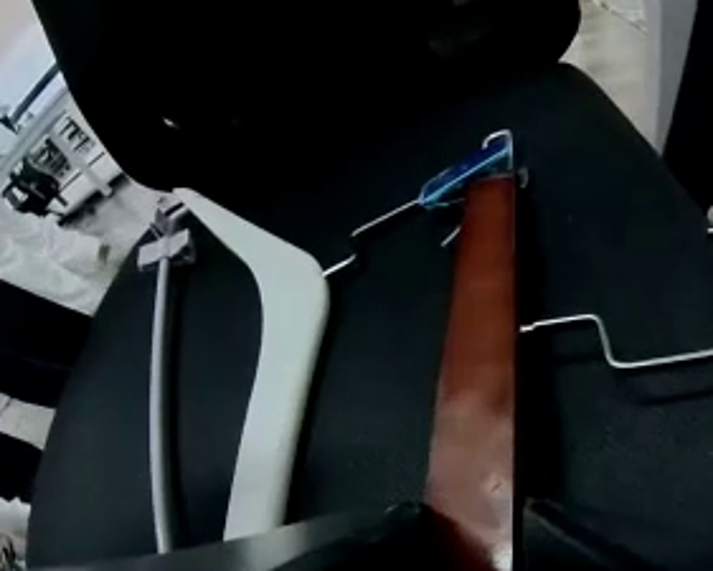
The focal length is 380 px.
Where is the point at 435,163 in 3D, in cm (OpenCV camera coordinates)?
(5.2, -8.6, 26.2)

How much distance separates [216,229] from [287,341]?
0.511ft

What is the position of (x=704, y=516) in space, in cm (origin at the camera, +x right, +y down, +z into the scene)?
(10.3, 7.3, 7.5)

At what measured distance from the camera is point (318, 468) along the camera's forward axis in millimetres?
167

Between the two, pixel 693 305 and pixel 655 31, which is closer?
pixel 693 305

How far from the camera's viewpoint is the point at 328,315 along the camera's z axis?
0.714 ft

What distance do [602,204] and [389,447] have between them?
157mm

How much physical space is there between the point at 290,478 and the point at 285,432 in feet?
0.07

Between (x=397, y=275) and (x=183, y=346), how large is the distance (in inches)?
6.53

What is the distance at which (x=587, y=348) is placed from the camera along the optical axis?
0.13m

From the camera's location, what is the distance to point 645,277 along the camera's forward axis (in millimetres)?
132

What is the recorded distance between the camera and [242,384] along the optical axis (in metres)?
0.22

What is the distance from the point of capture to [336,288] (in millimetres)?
233

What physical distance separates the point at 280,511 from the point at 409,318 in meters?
0.11

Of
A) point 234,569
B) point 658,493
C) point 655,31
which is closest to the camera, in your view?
point 234,569

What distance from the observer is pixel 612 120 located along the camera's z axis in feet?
0.66

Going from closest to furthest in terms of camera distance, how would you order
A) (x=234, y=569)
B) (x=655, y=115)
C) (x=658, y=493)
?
(x=234, y=569) → (x=658, y=493) → (x=655, y=115)

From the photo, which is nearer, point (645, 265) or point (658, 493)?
point (658, 493)

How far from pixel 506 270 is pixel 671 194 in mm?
109

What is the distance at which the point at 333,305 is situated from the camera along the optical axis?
0.735 ft

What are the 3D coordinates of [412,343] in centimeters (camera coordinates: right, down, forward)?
(2.6, 2.8, 18.0)

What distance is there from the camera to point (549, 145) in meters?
0.21

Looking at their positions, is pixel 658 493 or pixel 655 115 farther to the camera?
pixel 655 115
